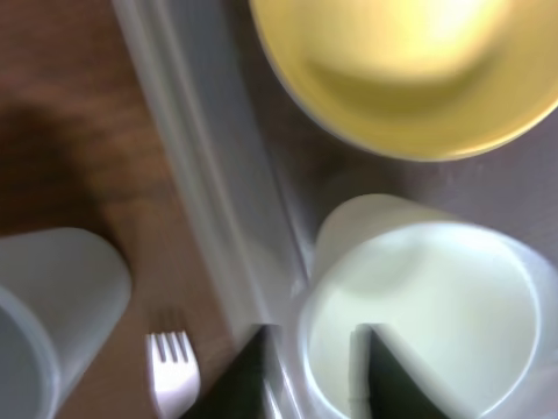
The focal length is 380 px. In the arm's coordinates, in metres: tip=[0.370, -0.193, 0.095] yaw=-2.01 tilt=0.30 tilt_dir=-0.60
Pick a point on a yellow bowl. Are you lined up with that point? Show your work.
Yellow bowl: pixel (431, 121)
Spot straight below the gripper: (297, 242)
Offset right in the image ≈ 0.052 m
Offset up in the image ≈ 0.060 m
Image right, in the arm's axes = (cos(yaw), sin(yaw)) = (cos(-2.01), sin(-2.01)) = (-0.425, -0.905)
Image up, in the arm's axes = (-sin(yaw), cos(yaw)) = (0.905, -0.425)
Move = offset right · image right + offset up · image up = 0.052 · (-0.425, -0.905) + 0.060 · (0.905, -0.425) = (0.032, -0.073) m
Goal = tip + move = (0.370, -0.193) + (0.032, -0.073) = (0.402, -0.266) m
Length of the move = √(0.032² + (-0.073)²) = 0.080 m
Lined up (within 0.02 m)? 0.080 ≥ 0.02, so no
